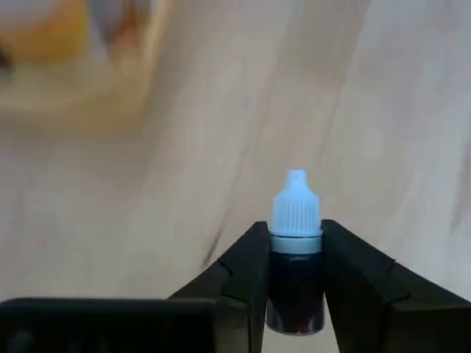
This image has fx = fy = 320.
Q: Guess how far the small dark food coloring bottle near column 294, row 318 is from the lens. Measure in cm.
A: That's 9.0 cm.
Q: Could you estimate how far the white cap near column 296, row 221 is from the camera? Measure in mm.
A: Looks like 94 mm.
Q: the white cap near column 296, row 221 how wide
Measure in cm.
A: 1.4 cm
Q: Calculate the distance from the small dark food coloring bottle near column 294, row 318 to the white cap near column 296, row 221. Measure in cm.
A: Approximately 2.7 cm.
